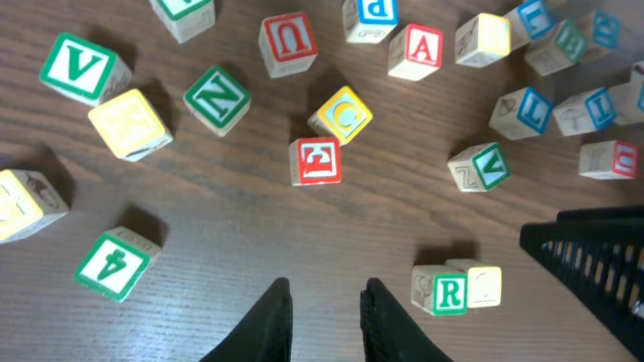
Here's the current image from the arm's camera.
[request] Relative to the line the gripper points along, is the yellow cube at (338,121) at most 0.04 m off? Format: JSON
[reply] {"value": true}
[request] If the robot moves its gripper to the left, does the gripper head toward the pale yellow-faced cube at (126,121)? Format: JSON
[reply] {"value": true}
